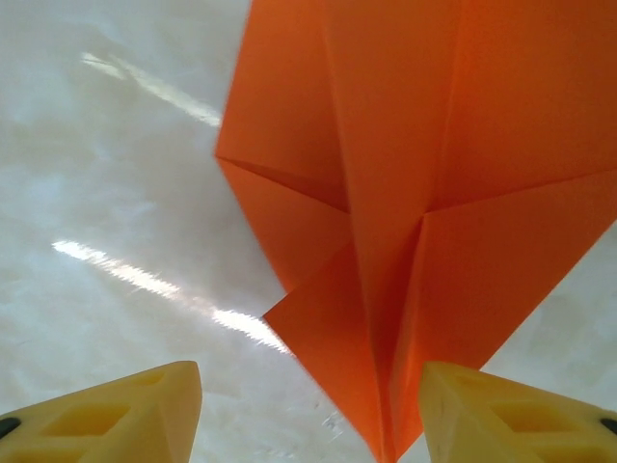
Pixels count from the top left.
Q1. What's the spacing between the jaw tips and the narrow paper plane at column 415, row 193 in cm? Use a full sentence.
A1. From the fingertips, the distance to the narrow paper plane at column 415, row 193 comes to 5.4 cm.

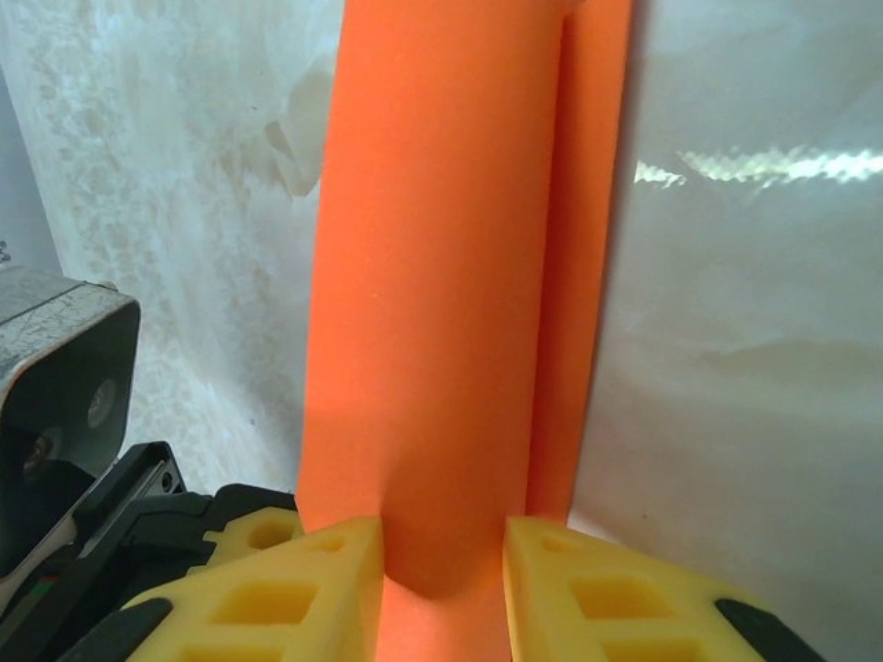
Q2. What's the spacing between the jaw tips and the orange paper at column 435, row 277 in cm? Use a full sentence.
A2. From the fingertips, the distance to the orange paper at column 435, row 277 comes to 4.6 cm.

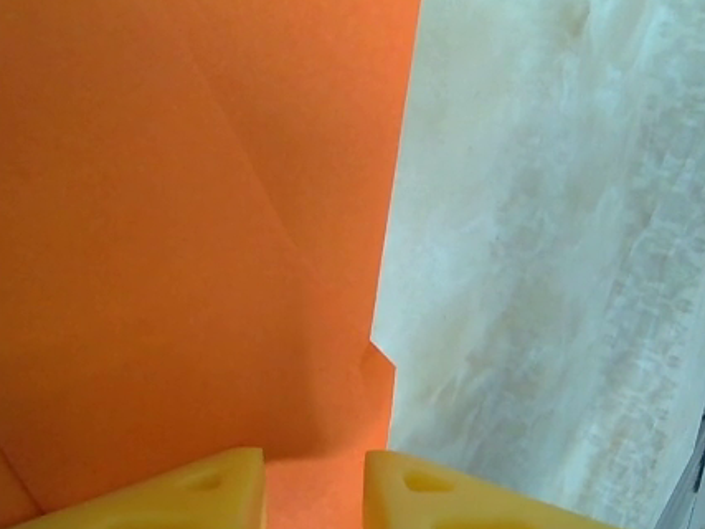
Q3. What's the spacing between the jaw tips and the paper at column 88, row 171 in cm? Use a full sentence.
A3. From the fingertips, the distance to the paper at column 88, row 171 comes to 5.5 cm.

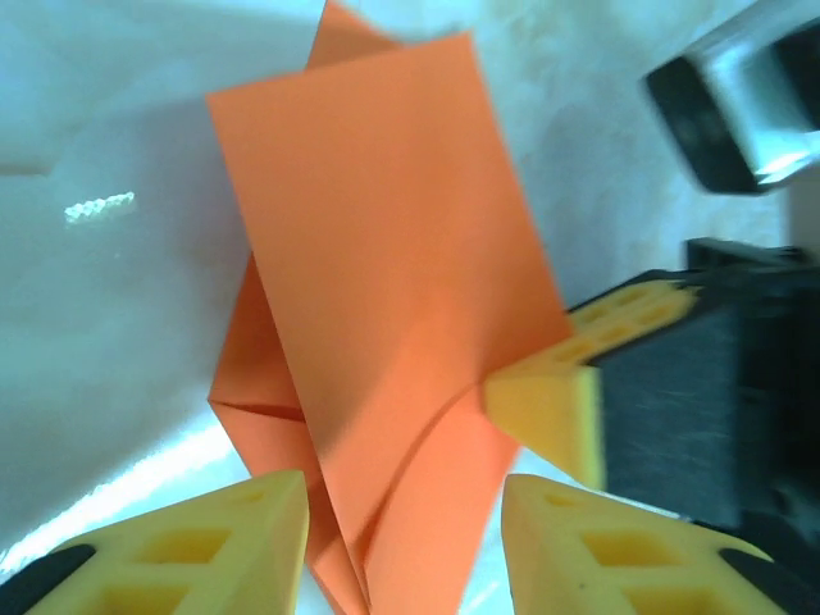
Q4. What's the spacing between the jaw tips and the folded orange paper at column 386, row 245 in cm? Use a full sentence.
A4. From the fingertips, the distance to the folded orange paper at column 386, row 245 comes to 6.1 cm.

